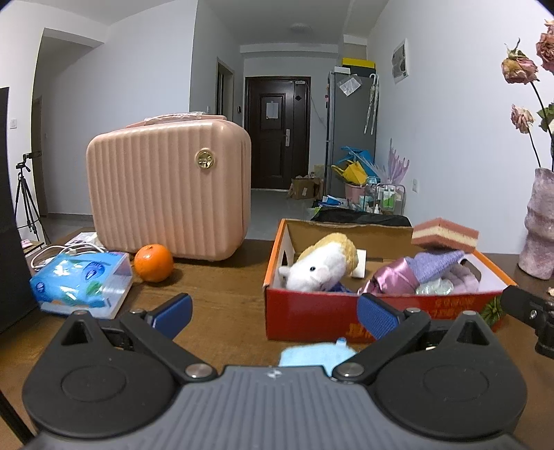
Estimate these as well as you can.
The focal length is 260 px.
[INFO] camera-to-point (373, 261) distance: 45.0 cm
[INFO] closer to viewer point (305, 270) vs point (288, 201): point (305, 270)
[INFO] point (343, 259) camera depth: 30.7 cm
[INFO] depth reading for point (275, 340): 26.7 cm
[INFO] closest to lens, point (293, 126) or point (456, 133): point (456, 133)
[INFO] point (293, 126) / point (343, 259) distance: 446.9 cm
